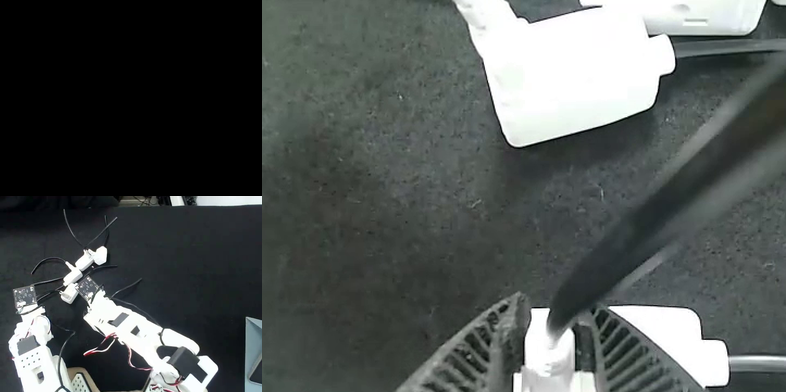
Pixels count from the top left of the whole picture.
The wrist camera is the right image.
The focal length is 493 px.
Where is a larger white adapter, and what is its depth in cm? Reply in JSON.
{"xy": [572, 77], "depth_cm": 13.9}
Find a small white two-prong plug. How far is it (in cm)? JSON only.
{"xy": [551, 370], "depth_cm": 11.5}
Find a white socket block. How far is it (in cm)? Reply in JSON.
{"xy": [663, 327], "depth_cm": 13.3}
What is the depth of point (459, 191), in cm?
15.4
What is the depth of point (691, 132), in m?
0.156
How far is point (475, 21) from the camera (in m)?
0.117
